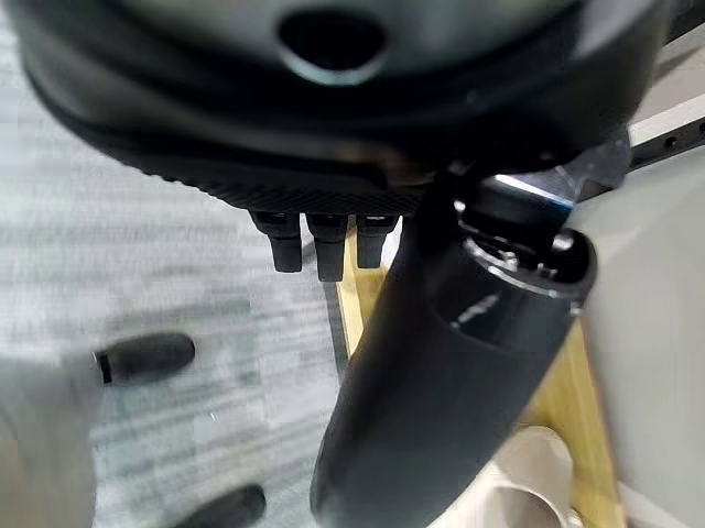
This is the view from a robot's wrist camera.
More than 10 cm between the camera and the surface at (402, 262)?
No
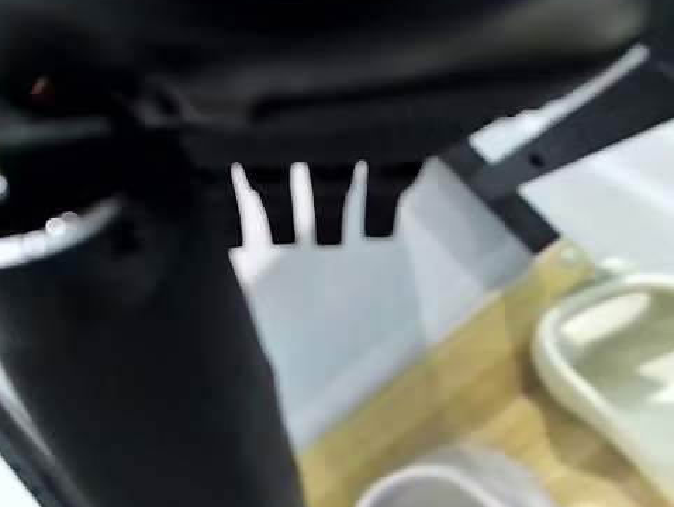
More than 9.2 cm between the camera and the surface at (52, 348)?
No
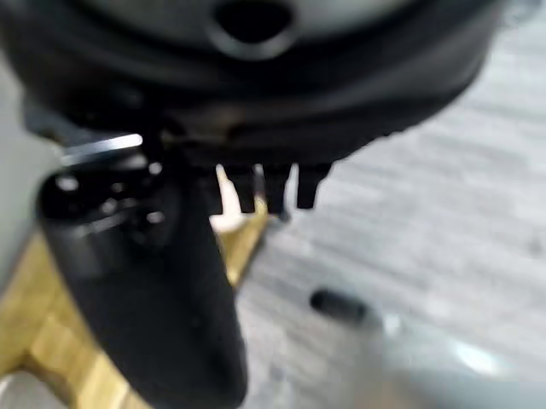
More than 3.1 cm between the camera and the surface at (437, 111)?
Yes
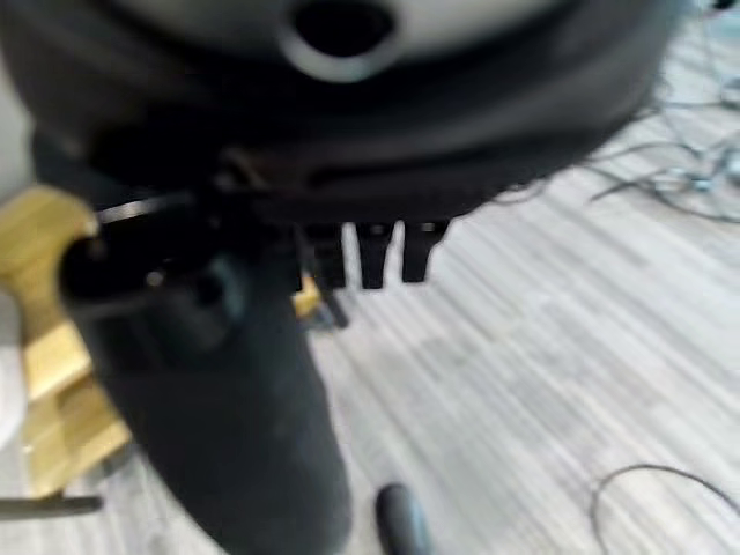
More than 6 cm between the camera and the surface at (267, 450)?
Yes
